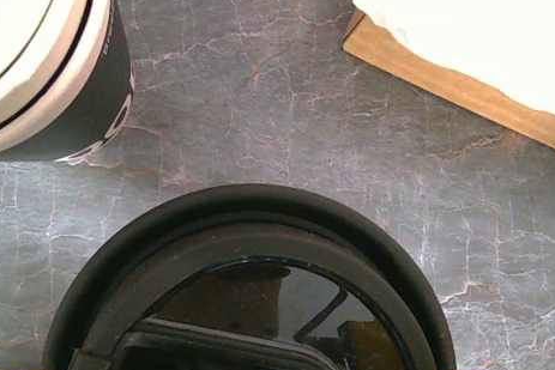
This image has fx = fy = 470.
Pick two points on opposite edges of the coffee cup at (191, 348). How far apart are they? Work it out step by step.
True size ~ 8.6 cm
Opposite edges: (44, 348), (452, 348)
Size in pixels = 452 - 44 = 408 px
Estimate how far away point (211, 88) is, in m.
0.205
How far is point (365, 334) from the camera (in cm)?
9.0
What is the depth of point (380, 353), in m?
0.091
